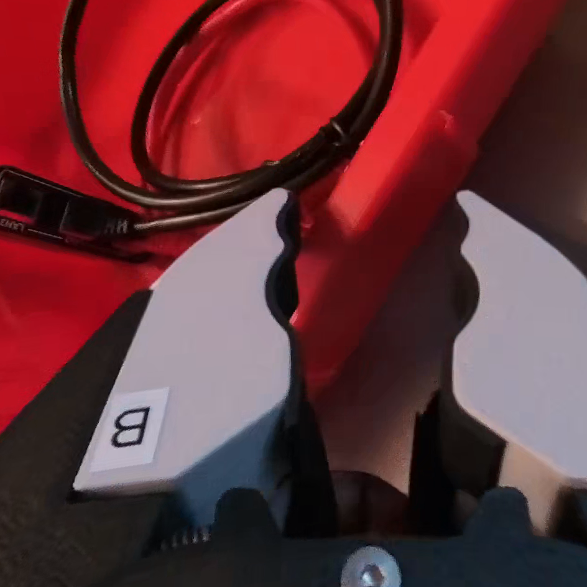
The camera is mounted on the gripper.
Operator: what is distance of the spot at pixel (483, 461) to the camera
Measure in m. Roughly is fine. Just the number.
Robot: 0.07
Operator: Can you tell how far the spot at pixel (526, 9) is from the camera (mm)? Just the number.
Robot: 109
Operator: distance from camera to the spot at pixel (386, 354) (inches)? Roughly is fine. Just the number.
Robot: 7
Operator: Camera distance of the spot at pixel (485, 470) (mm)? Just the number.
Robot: 70
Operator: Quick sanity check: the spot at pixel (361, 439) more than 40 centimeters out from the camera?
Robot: Nope.
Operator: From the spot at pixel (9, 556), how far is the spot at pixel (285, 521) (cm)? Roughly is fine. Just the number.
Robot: 10
